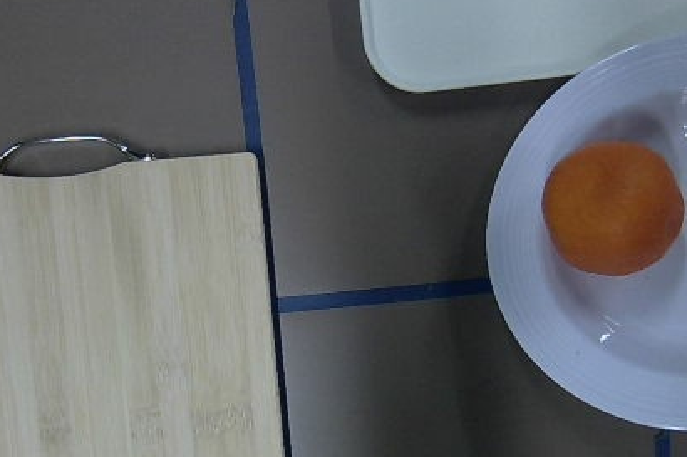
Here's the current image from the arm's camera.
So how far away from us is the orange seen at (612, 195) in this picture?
The camera is 41.8 cm from the orange seen at (612, 195).
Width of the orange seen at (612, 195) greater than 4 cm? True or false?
True
